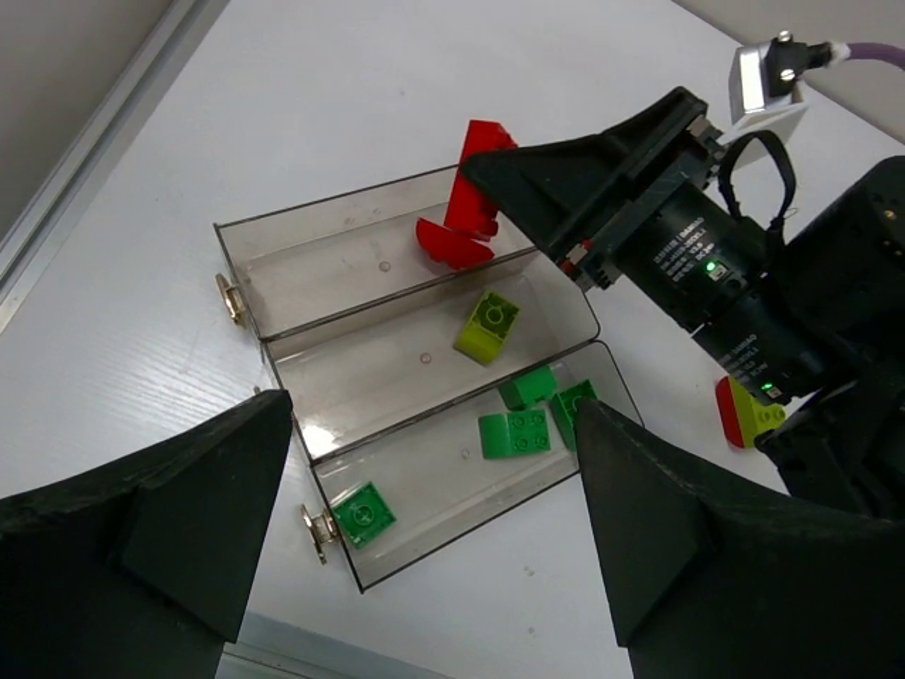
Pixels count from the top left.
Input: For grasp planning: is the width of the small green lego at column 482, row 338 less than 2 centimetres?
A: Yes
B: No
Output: B
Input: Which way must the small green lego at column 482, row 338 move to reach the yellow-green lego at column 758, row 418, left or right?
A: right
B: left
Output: A
